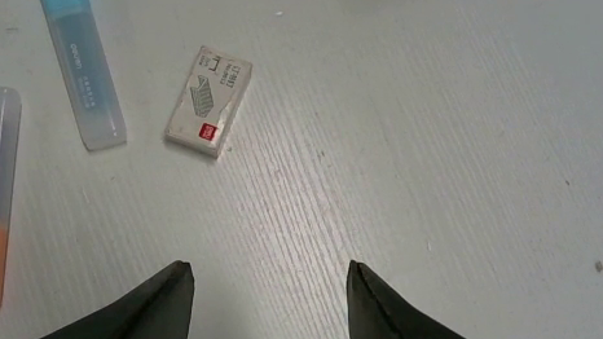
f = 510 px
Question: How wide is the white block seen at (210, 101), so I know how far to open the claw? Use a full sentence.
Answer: The white block seen at (210, 101) is roughly 30 millimeters across.

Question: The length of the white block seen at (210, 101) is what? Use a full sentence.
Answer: In real life, the white block seen at (210, 101) is about 56 millimeters long.

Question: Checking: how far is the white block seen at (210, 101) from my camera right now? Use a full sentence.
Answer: In camera coordinates, the white block seen at (210, 101) has a depth of 276 millimeters.

